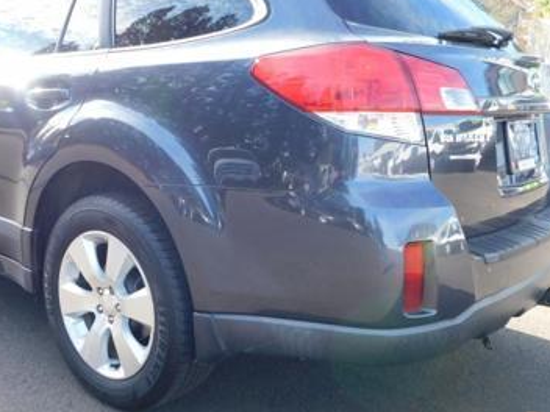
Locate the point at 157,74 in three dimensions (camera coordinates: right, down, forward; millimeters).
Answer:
(-395, -441, 2115)

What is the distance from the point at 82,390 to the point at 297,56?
1577 millimetres

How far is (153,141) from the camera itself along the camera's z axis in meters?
2.08

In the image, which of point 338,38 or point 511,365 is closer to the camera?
point 338,38

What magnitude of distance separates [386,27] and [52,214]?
1478 millimetres

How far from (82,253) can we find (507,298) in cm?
148

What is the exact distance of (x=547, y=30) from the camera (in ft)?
73.9

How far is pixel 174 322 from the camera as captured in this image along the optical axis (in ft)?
6.90

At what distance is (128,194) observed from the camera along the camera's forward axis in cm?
226

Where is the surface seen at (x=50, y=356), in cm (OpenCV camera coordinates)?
(-100, 67, 280)

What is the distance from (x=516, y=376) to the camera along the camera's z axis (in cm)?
295

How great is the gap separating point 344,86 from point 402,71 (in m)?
0.18

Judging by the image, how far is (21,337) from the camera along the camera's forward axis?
2949 mm

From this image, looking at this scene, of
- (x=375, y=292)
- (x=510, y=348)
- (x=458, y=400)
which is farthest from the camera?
(x=510, y=348)

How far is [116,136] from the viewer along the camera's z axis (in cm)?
216

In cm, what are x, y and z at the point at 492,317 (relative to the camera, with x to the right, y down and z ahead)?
(68, 35, 214)

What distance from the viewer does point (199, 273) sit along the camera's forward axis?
2.05 meters

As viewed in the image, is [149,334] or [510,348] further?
[510,348]

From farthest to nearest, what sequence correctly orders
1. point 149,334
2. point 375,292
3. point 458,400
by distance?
point 458,400 → point 149,334 → point 375,292

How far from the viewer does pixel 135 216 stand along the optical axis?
7.12 feet

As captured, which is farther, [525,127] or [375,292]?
[525,127]

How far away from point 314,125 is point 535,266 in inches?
40.6

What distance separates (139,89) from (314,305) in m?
0.92
